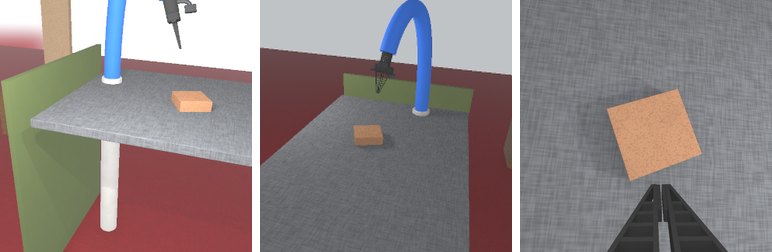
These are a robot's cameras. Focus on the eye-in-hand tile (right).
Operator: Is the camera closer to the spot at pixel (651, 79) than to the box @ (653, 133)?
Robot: no
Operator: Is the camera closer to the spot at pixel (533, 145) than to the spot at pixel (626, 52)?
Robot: yes
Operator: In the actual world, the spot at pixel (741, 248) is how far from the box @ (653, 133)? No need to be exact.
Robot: about 24 centimetres
